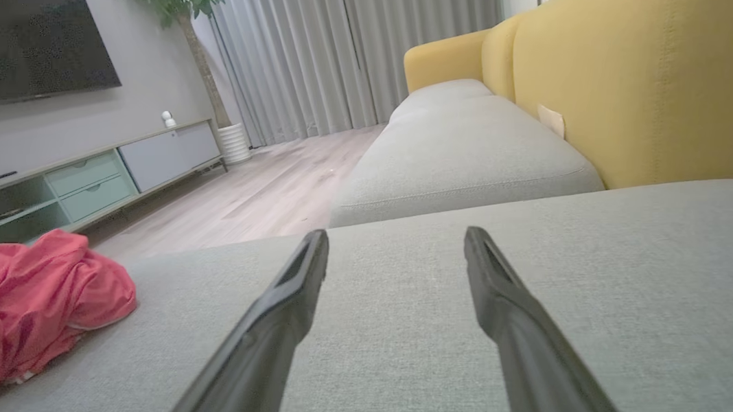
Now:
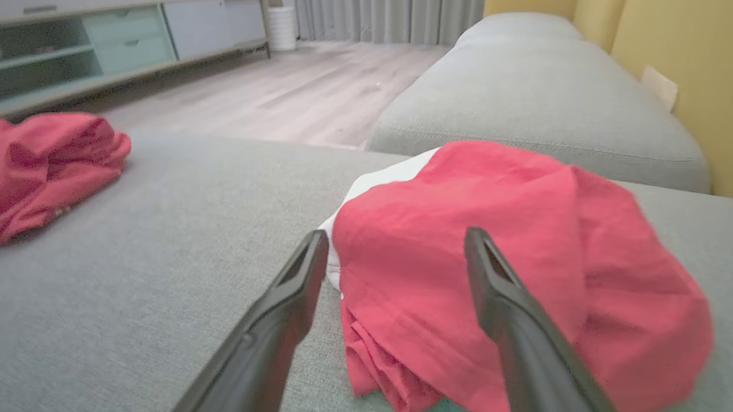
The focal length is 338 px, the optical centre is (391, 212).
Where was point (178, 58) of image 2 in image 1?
[140, 191]
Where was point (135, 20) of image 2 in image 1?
[94, 167]
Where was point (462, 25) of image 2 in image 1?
[394, 103]
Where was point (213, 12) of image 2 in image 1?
[166, 144]
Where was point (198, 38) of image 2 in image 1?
[155, 170]
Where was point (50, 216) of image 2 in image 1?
[73, 342]
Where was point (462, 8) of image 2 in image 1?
[390, 90]
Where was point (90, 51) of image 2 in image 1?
[55, 204]
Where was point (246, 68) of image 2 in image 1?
[206, 185]
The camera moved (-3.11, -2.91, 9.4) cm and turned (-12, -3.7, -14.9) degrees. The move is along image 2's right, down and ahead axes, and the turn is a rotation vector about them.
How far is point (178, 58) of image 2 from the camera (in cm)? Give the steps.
Match in image 1: (140, 191)
Lens distortion: small
With the camera's turn undone = (140, 191) rotated by (12, 3.7, 14.9) degrees = (183, 58)
Shift in x = 183 - 178 = 5 px, too small to triangulate
Depth by eye ≈ 210.5 cm
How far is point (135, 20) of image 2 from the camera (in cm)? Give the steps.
Match in image 1: (94, 167)
Lens distortion: too large to triangulate
Depth by eye ≈ 181.6 cm
